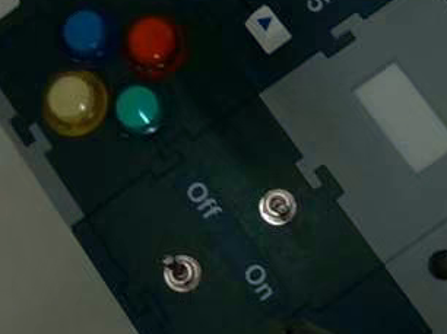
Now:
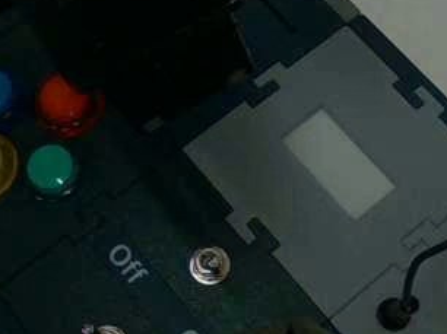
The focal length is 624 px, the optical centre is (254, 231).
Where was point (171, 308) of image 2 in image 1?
[241, 244]
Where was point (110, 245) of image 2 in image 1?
[188, 182]
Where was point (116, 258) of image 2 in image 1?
[193, 195]
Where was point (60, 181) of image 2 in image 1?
[146, 120]
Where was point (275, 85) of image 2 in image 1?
[351, 36]
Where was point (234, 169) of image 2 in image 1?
[306, 118]
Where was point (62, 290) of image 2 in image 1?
[144, 221]
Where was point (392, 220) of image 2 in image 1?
out of view
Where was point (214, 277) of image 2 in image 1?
[281, 219]
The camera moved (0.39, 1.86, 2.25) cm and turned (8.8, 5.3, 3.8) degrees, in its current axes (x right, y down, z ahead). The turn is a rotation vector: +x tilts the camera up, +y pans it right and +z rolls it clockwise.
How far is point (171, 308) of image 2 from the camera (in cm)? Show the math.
Same point in image 1: (241, 244)
Lens distortion: small
With the camera's turn undone = (241, 244) rotated by (-8.8, -5.3, -3.8) degrees = (186, 344)
Parallax in y = 344 - 308 = 36 px
Pixels from centre = 344 - 231 = 113 px
Depth = (focal length · move down - pixels from centre · move ahead) / parallax = (624 · 1.86 - 113 · 2.25) / 36 = (1160.64 - 254.25) / 36 = 906.39 / 36 = 25.2 cm
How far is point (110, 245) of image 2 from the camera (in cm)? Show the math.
Same point in image 1: (188, 182)
Lens distortion: small
With the camera's turn undone = (188, 182) rotated by (-8.8, -5.3, -3.8) degrees = (129, 285)
Parallax in y = 285 - 245 = 40 px
Pixels from centre = 285 - 231 = 54 px
Depth = (focal length · move down - pixels from centre · move ahead) / parallax = (624 · 1.86 - 54 · 2.25) / 40 = (1160.64 - 121.5) / 40 = 1039.14 / 40 = 26.0 cm
